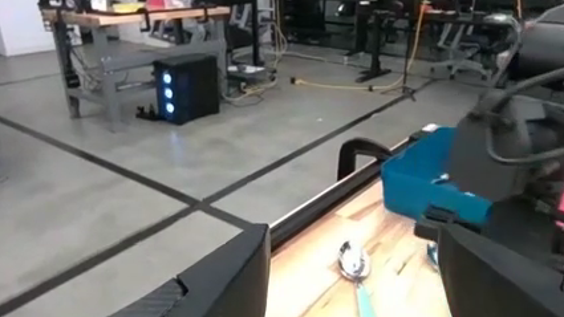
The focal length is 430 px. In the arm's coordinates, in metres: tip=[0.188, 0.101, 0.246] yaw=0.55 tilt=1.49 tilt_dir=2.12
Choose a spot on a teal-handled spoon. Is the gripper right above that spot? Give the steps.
Teal-handled spoon: at (365, 308)
Going straight down, the gripper lands: below the image
Offset right in the image ≈ 0.050 m
Offset up in the image ≈ 0.254 m
Image right, in the arm's axes = (cos(yaw), sin(yaw)) = (cos(0.55), sin(0.55)) = (0.853, 0.523)
Image up, in the arm's axes = (-sin(yaw), cos(yaw)) = (-0.523, 0.853)
Move = offset right * image right + offset up * image up = 0.050 * (0.853, 0.523) + 0.254 * (-0.523, 0.853) = (-0.090, 0.243) m
New position = tip + move = (0.188, 0.101) + (-0.090, 0.243) = (0.098, 0.344) m
Length of the move = sqrt((-0.090)^2 + 0.243^2) = 0.259 m
Lined up (within 0.02 m)? 0.259 >= 0.02, so no
